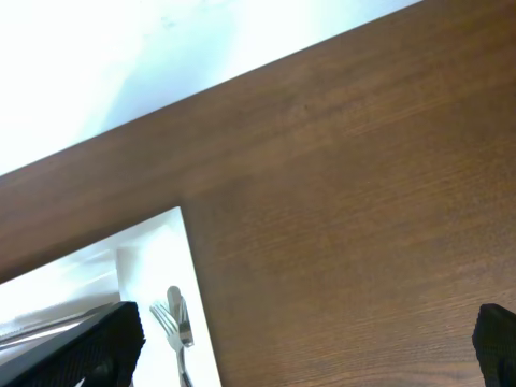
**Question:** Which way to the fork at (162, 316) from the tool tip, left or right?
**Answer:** left

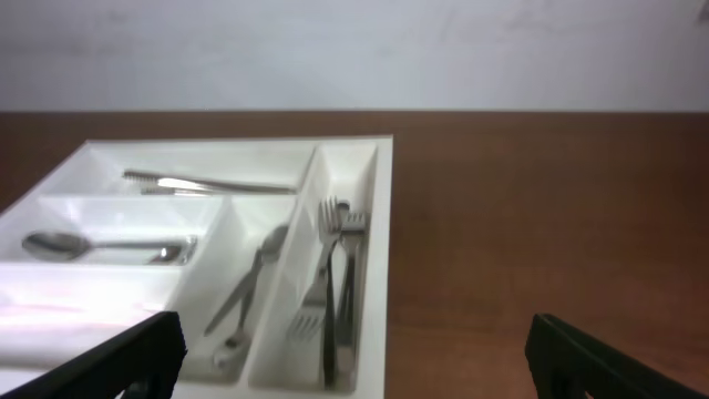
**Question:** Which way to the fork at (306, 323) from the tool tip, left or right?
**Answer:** left

